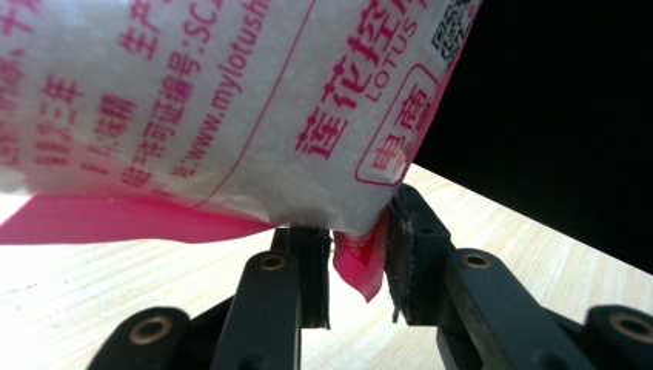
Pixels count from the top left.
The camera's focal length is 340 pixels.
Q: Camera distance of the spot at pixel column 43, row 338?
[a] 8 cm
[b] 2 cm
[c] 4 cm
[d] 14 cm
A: [d]
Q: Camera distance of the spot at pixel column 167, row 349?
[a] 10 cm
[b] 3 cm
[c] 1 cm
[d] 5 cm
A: [d]
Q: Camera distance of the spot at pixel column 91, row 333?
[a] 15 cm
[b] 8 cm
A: [a]
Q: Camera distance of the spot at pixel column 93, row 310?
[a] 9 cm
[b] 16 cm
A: [b]
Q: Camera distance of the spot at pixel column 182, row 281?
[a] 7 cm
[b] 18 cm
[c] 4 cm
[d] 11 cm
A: [b]
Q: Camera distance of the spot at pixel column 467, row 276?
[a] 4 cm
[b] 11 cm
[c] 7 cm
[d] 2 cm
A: [c]
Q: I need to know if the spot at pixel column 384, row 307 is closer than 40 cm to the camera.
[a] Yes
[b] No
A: [a]
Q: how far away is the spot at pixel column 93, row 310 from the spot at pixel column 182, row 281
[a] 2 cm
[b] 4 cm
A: [b]
